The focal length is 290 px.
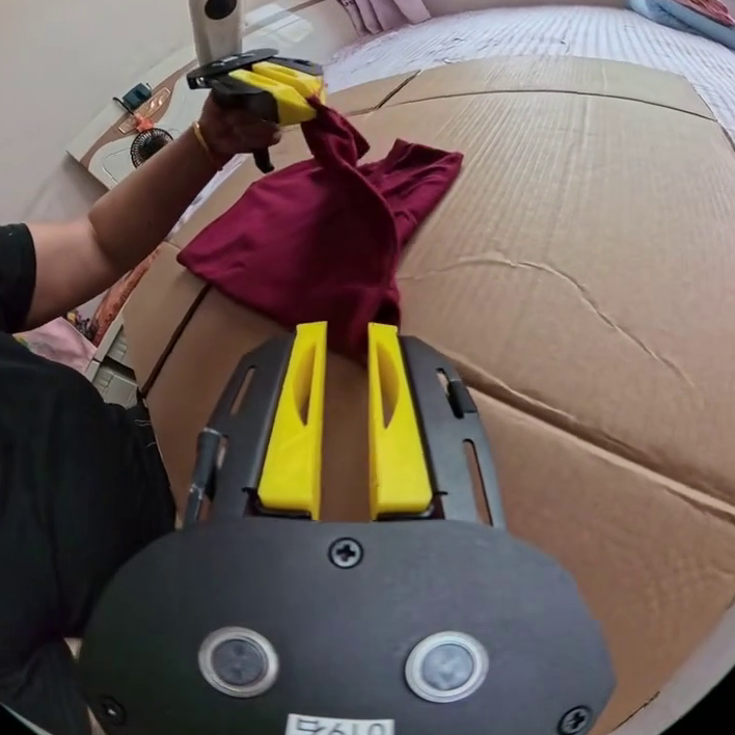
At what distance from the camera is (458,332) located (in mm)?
295

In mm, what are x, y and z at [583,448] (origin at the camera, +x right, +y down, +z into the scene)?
(180, 72, 202)

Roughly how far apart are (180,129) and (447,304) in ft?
7.381

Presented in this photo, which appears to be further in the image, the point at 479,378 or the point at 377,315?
the point at 377,315

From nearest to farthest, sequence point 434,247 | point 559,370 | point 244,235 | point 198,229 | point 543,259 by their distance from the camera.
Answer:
1. point 559,370
2. point 543,259
3. point 434,247
4. point 244,235
5. point 198,229

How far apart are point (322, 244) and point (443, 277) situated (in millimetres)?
214

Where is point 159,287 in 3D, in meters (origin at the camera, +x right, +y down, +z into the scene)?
(-0.725, -0.262, 0.820)

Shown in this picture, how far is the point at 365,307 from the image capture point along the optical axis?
0.319m

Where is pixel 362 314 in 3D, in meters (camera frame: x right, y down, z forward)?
(-0.005, -0.059, 0.319)

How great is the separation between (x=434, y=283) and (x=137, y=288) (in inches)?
50.76

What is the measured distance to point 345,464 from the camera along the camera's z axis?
11.63 inches

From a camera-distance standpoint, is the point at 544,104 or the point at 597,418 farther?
the point at 544,104

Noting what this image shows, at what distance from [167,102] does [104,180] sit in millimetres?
711

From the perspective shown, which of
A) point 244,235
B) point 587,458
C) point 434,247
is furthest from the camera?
point 244,235

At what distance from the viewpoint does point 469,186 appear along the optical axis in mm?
375

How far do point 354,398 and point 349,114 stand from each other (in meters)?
1.010

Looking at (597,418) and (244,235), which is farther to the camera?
(244,235)

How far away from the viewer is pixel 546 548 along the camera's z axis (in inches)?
7.23

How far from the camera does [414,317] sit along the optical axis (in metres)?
0.326

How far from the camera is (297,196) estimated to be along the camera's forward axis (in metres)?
0.561

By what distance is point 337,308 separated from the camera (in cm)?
34.6

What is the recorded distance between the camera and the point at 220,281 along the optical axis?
21.51 inches

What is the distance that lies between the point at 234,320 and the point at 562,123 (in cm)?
73.5
